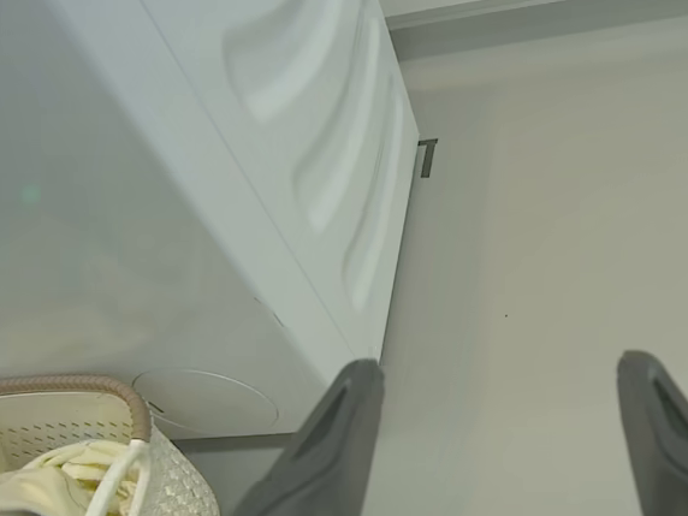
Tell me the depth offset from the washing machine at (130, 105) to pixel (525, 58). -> about 20.9 inches
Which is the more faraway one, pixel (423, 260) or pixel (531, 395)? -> pixel (423, 260)
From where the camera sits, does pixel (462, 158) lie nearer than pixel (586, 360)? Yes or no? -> no
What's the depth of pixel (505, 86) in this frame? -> about 31.0 inches
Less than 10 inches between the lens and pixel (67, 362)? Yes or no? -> no
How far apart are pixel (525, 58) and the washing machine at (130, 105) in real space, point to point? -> about 26.2 inches
